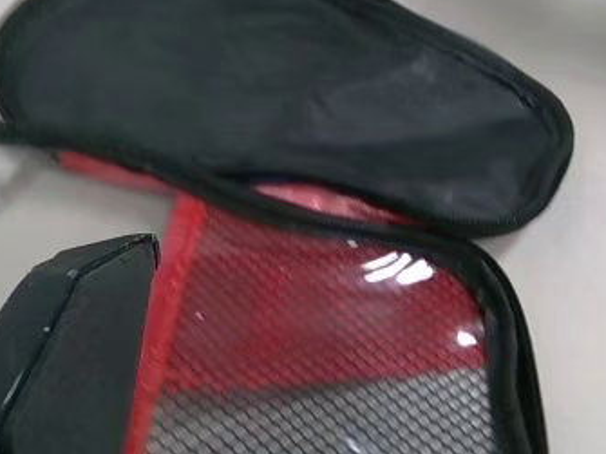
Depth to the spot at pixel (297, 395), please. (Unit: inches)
The camera is 8.3 inches from the spot at pixel (297, 395).

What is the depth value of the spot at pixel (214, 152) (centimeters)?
It's about 27.4 centimeters away.

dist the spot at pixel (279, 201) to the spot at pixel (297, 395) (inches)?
Just about 2.9 inches.

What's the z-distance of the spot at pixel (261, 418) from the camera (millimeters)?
The camera is 206 millimeters from the spot at pixel (261, 418).

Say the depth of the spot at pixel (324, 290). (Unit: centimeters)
The depth is 23.7 centimeters.

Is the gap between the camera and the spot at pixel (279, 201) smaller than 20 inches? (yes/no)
Yes

